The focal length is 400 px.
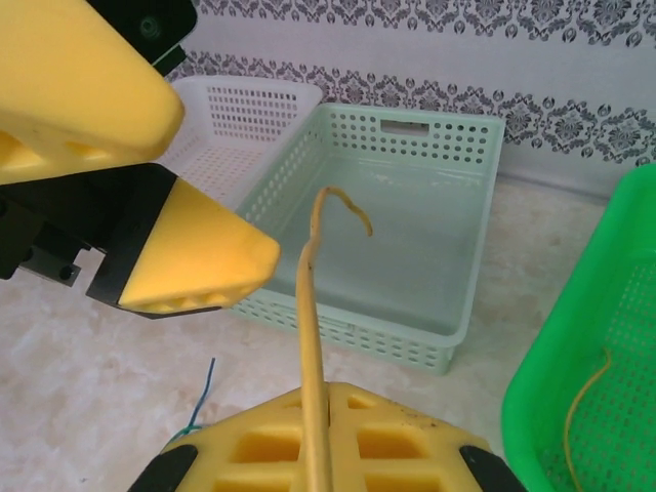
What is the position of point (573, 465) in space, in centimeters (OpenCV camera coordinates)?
(18.7, 16.4, 30.4)

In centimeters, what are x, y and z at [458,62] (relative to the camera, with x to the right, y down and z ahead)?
(16.5, -23.8, 50.7)

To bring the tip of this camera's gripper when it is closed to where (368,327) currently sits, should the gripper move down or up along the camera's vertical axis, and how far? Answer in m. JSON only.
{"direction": "down", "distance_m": 0.025}

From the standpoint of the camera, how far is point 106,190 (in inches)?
6.25

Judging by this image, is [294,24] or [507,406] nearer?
[507,406]

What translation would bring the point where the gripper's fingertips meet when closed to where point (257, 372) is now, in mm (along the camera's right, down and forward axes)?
(-69, 84, 300)

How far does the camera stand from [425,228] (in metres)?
0.495

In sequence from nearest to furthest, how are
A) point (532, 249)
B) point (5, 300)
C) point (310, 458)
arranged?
1. point (310, 458)
2. point (532, 249)
3. point (5, 300)

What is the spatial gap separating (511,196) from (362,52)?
0.286m

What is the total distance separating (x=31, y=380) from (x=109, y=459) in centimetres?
14.1

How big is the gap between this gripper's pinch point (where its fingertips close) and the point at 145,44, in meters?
0.153

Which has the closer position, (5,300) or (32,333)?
(32,333)

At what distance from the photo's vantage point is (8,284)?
0.518 meters

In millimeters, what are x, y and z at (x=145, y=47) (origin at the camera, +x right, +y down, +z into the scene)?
(-73, -81, 160)

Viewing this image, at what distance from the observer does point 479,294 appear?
0.425 metres

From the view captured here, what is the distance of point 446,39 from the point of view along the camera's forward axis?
1.628ft

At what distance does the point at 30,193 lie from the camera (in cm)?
13.4

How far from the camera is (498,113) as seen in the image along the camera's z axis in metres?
0.525

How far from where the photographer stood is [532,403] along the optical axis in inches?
10.11

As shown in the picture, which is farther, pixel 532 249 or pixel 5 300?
pixel 5 300

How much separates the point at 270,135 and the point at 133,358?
385 mm

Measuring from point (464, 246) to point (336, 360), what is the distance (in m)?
0.201

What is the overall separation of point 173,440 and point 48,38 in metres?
0.363

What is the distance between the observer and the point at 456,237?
47.9cm

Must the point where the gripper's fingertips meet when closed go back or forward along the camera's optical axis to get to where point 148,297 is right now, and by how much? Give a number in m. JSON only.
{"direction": "forward", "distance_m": 0.054}

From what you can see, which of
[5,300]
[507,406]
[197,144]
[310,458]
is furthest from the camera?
[197,144]

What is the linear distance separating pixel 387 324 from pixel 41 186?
0.247 meters
